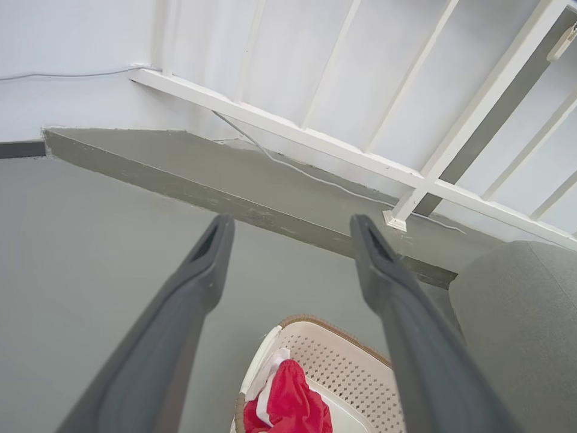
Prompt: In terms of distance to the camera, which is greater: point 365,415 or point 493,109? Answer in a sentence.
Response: Of point 365,415 and point 493,109, the one with the larger depth is point 493,109.

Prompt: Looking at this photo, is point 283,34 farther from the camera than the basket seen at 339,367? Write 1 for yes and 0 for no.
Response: 1

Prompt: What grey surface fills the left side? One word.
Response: Floor

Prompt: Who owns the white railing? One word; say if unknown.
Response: Unknown

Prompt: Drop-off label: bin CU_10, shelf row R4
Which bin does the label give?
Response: The label gives bin CU_10.

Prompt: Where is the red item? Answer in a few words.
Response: In the perforated basket

